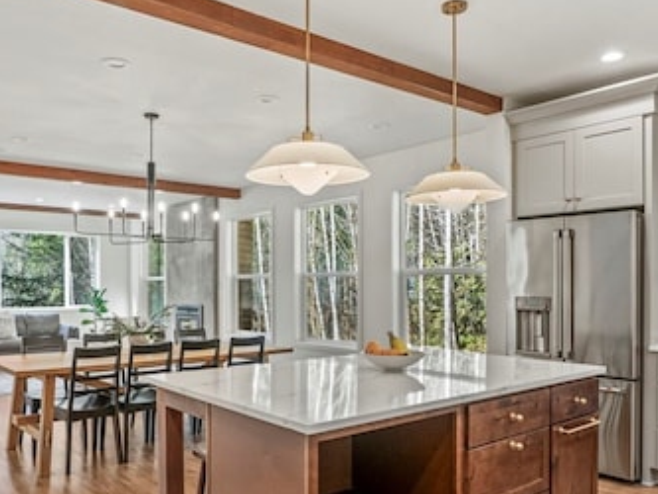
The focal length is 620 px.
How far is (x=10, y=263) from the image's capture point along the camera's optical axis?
10734mm

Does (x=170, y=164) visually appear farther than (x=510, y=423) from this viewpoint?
Yes

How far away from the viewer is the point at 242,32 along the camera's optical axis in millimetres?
3247

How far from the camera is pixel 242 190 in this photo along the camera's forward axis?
27.9ft

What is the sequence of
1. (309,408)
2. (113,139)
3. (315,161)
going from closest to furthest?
(309,408) < (315,161) < (113,139)

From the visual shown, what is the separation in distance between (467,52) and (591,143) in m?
1.14

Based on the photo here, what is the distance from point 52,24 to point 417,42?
2.03 meters

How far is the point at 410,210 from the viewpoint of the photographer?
21.0 ft

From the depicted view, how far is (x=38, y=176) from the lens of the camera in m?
7.09

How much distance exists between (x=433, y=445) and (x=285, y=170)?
48.8 inches

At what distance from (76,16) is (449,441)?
9.18 feet

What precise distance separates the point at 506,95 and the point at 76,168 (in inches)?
193

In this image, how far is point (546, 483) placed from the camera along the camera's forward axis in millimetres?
2693

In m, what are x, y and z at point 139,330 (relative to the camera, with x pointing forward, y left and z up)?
(5.58, 1.76, -0.78)

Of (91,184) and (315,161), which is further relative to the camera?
(91,184)

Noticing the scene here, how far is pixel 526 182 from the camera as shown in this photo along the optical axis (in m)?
4.74

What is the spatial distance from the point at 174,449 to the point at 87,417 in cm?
219

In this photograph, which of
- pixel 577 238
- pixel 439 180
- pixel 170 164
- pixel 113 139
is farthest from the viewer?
pixel 170 164

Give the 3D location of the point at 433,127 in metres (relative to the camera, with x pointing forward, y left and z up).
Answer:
(5.57, -0.90, 1.02)

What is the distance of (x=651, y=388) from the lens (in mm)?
4018

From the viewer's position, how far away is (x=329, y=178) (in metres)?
2.65

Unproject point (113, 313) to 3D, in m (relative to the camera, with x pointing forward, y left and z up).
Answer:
(11.61, 4.15, -1.28)
